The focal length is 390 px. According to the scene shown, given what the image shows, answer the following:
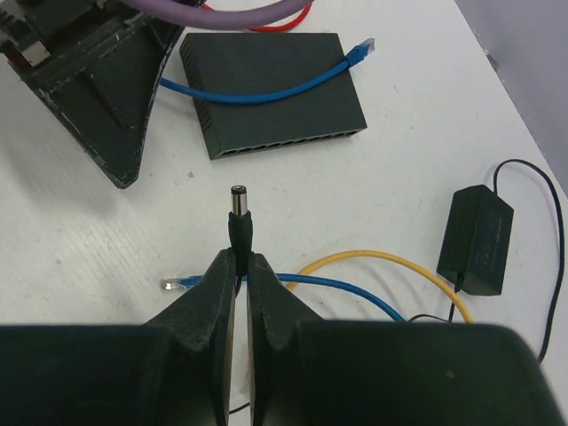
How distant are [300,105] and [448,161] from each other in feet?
0.737

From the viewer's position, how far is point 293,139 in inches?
13.06

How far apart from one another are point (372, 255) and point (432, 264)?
104 millimetres

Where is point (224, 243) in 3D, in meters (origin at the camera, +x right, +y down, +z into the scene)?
(-0.048, 0.024, 0.305)

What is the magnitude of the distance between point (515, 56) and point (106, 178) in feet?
1.912

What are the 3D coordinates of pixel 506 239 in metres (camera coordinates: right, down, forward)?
(0.239, 0.028, 0.438)

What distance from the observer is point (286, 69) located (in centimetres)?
34.0

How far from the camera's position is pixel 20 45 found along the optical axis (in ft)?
0.477

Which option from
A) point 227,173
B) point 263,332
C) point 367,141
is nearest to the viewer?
point 263,332

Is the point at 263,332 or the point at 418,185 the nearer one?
the point at 263,332

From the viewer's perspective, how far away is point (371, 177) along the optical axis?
40.2 centimetres

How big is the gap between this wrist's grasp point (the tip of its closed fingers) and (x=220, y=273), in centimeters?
3.4

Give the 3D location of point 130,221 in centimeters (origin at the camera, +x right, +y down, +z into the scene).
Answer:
(-11.1, 0.6, 27.1)

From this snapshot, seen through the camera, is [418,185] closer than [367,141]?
No

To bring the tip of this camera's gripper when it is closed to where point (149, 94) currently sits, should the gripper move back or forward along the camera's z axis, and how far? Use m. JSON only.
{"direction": "forward", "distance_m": 0.051}

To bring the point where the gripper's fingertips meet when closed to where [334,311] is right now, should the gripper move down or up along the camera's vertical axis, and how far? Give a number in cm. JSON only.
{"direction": "down", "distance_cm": 7.0}

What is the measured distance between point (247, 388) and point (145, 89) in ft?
0.740

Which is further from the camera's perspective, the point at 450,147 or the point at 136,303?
the point at 450,147

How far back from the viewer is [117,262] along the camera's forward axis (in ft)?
0.855

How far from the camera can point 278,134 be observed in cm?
32.3

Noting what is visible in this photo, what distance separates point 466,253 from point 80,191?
1.188 feet

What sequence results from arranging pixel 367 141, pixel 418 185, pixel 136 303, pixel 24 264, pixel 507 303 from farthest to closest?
pixel 507 303, pixel 418 185, pixel 367 141, pixel 136 303, pixel 24 264

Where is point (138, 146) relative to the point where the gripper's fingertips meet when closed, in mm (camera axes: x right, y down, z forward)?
(-66, -56, 65)

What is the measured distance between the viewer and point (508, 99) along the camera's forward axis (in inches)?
22.39

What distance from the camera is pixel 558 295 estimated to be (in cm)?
53.5

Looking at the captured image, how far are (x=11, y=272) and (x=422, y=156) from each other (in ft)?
1.340

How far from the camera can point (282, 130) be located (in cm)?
32.7
